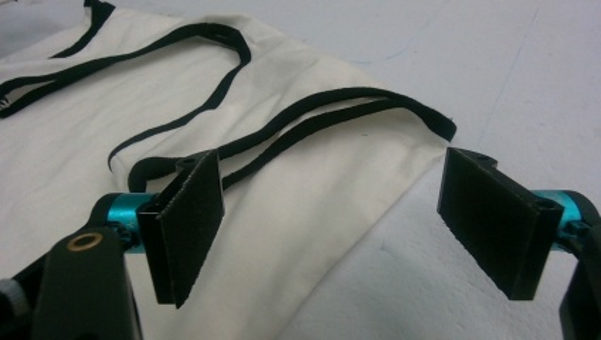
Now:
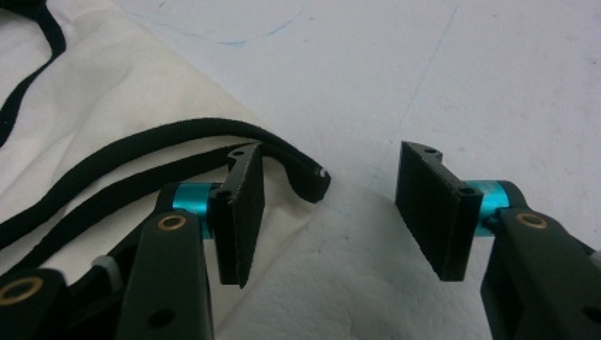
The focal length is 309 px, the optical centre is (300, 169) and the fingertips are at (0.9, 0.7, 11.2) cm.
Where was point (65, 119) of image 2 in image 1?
[260, 94]
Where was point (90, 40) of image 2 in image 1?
[279, 48]
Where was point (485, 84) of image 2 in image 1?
[551, 90]
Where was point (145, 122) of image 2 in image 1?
[332, 85]
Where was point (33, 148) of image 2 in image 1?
[237, 108]
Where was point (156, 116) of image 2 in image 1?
[339, 83]
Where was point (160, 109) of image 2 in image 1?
[341, 79]
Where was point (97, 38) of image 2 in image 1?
[283, 48]
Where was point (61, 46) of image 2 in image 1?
[248, 56]
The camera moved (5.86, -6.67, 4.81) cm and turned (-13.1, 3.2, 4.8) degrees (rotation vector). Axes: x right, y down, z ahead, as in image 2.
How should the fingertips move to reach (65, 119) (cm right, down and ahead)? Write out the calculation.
Match in image 1: (260, 94)
Lens distortion: small
With the camera's turn undone = (260, 94) rotated by (13.1, -3.2, -4.8) degrees = (228, 17)
Parallax in x = 228 - 65 = 163 px
Pixels from centre = 228 - 300 = -72 px
Depth = (focal length * move right - pixels from centre * move ahead) / parallax = (309 * 5.86 - (-72) * 4.81) / 163 = (1810.74 - (-346.32)) / 163 = 2157.06 / 163 = 13.2 cm
Right of the camera = (x - centre x) * depth / focal length = (65 - 300) * 13.2 / 309 = -10.0 cm
Down from the camera = (y - centre y) * depth / focal length = (119 - 169) * 13.2 / 309 = -2.1 cm
Offset = (right, down, depth) - fingertips = (-10.0, -2.1, 13.2) - (0.9, 0.7, 11.2) = (-10.9, -2.8, 2.0) cm
Between the fingers? no
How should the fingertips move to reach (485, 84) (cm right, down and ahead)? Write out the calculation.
Match in image 1: (551, 90)
Lens distortion: small
With the camera's turn undone = (551, 90) rotated by (13.1, -3.2, -4.8) degrees = (535, -8)
Parallax in y = -8 - 84 = -92 px
Pixels from centre = -8 - 169 = -177 px
Depth = (focal length * move down - pixels from centre * move ahead) / parallax = (309 * (-6.67) - (-177) * 4.81) / (-92) = (-2061.03 - (-851.37)) / (-92) = -1209.66 / (-92) = 13.1 cm
Right of the camera = (x - centre x) * depth / focal length = (485 - 300) * 13.1 / 309 = 7.8 cm
Down from the camera = (y - centre y) * depth / focal length = (84 - 169) * 13.1 / 309 = -3.6 cm
Offset = (right, down, depth) - fingertips = (7.8, -3.6, 13.1) - (0.9, 0.7, 11.2) = (6.9, -4.3, 1.9) cm
Between the fingers? no
